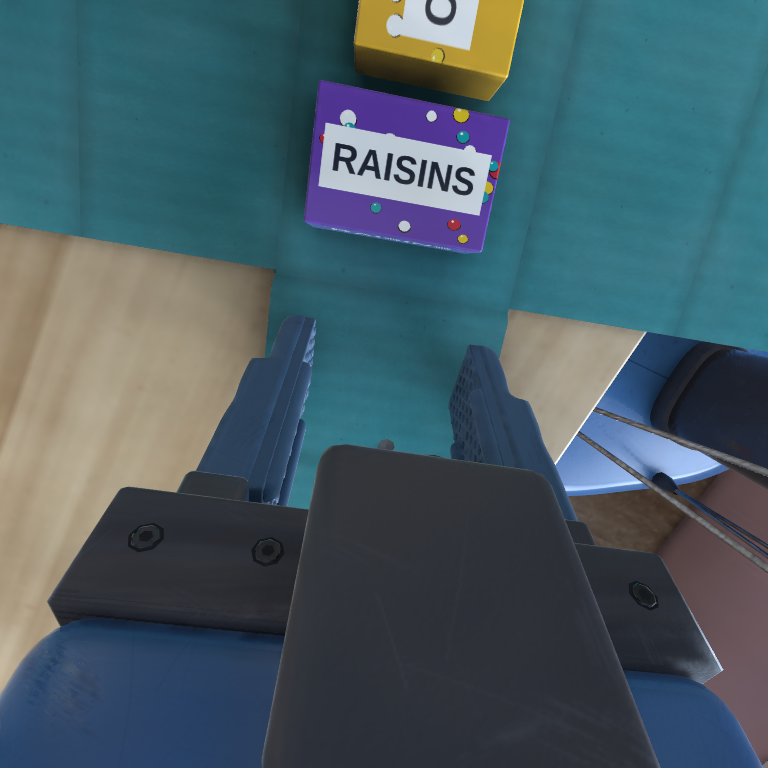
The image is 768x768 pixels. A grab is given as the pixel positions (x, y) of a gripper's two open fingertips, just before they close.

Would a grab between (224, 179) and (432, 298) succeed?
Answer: No

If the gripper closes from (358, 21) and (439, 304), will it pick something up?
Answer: No

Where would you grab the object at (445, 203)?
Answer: [[284, 160], [509, 204]]

